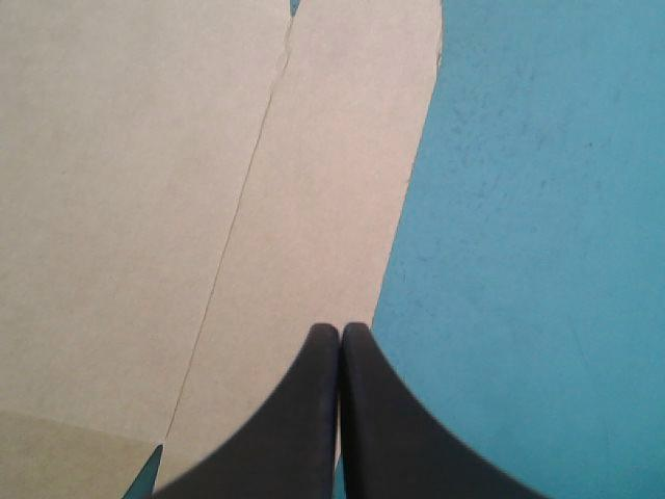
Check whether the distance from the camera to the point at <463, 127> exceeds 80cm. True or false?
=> False.
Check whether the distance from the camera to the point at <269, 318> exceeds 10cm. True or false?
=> True.
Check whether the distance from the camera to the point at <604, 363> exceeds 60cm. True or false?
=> False.
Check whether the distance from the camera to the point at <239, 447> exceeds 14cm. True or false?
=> False.
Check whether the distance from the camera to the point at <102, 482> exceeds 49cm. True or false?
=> False.
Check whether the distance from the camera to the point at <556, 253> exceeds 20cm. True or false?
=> True.
